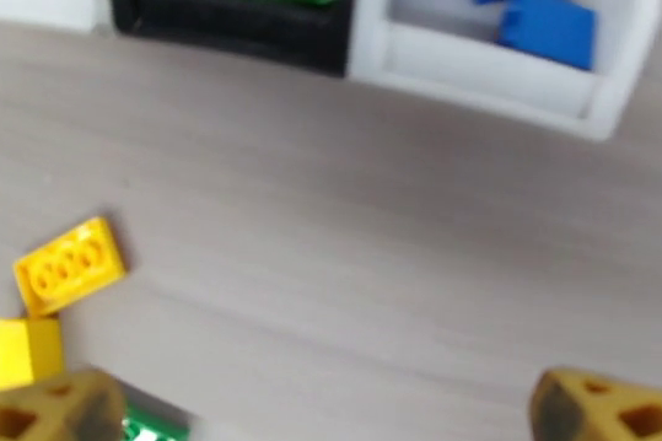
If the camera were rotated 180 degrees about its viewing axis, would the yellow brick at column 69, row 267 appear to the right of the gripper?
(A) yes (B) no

A

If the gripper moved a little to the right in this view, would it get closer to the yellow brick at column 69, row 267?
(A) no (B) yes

A

